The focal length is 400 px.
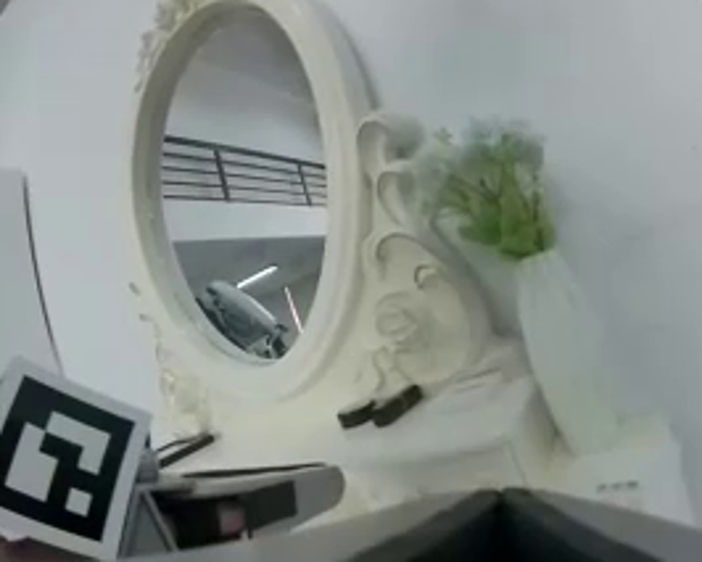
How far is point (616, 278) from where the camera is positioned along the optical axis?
0.337m

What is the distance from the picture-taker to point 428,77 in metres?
0.439

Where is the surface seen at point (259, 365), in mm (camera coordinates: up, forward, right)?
(-124, 623, -139)

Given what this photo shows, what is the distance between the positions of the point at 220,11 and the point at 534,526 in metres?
0.769

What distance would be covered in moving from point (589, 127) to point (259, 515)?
0.423m

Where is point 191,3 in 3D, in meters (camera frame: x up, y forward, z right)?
(0.439, 0.611, -0.291)

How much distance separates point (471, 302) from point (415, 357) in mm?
95

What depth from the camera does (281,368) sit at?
573mm

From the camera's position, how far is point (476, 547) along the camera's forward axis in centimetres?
8.5

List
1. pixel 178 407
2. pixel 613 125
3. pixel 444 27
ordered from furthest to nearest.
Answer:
pixel 178 407, pixel 444 27, pixel 613 125

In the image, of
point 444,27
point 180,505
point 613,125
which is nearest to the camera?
point 180,505

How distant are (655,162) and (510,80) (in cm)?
18.1

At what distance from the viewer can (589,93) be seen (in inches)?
13.15

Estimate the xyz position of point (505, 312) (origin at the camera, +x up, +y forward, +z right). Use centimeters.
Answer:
(-3.5, 41.0, 16.5)

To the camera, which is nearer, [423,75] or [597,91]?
[597,91]

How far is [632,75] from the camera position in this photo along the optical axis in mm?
305

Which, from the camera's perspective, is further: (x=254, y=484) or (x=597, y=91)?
(x=597, y=91)

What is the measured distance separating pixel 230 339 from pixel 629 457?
2.090ft

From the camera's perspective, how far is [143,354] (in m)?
0.800

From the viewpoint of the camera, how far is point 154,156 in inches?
30.67

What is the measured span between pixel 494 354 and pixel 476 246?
0.119 m

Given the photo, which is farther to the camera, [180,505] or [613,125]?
[613,125]

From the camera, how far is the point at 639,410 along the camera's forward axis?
32.8cm
